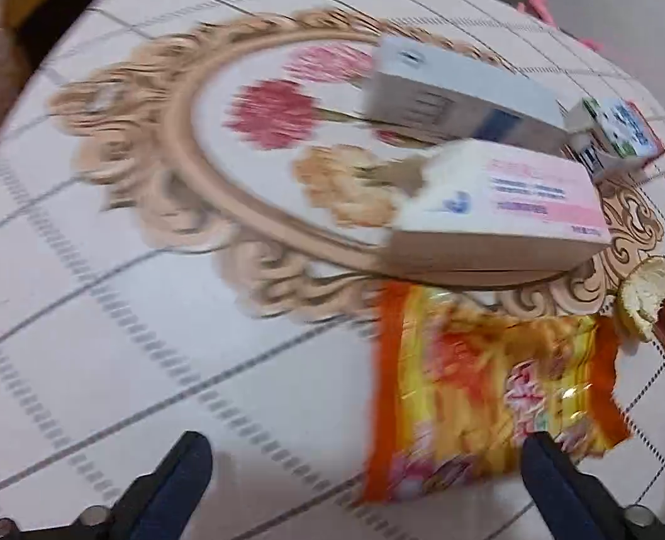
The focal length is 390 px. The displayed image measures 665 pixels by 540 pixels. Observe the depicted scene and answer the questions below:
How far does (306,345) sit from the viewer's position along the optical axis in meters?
0.132

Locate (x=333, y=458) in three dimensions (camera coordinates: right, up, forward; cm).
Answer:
(-0.1, -6.4, 12.0)

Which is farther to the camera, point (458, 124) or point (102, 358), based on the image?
point (458, 124)

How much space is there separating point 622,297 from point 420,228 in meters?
0.135

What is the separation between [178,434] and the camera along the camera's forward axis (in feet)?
0.375

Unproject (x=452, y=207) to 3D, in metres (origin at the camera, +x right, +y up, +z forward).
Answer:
(0.041, 0.023, 0.129)

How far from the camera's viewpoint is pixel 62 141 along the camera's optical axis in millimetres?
144

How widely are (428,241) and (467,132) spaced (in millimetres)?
76

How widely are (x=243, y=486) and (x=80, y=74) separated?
0.218 m

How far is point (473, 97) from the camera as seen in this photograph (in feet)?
0.493

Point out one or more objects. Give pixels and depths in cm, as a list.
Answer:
- table [122,336]: 12.2 cm
- orange-yellow snack bag [487,387]: 13.4 cm

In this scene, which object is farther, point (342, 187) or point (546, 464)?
point (342, 187)

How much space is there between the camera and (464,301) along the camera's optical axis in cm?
14.7

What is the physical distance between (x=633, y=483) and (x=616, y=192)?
178mm

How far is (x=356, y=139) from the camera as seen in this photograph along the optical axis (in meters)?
0.167

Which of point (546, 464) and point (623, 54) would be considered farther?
point (623, 54)

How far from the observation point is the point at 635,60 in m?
0.625

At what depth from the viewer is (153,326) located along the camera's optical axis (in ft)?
0.412
